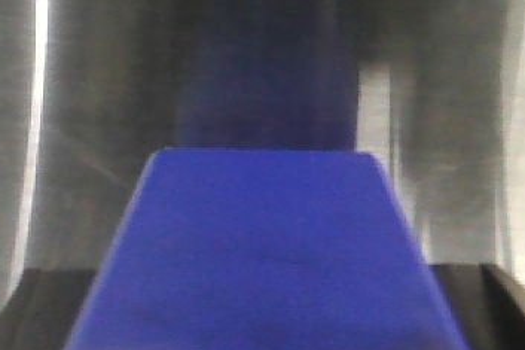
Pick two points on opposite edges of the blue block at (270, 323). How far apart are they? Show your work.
True size ≈ 3.6 cm
Endpoints: (76, 323), (455, 323)
Size in pixels = 455 − 76 = 379 px
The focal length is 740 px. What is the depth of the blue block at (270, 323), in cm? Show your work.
Depth = focal length × true size ÷ size in pixels = 740 × 3.6 ÷ 379 = 7.0 cm
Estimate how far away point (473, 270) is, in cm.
10.7
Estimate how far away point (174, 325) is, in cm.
7.2
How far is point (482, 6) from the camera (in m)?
0.16
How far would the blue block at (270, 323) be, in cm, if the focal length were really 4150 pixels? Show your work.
Depth = focal length × true size ÷ size in pixels = 4150 × 3.6 ÷ 379 = 39.4 cm
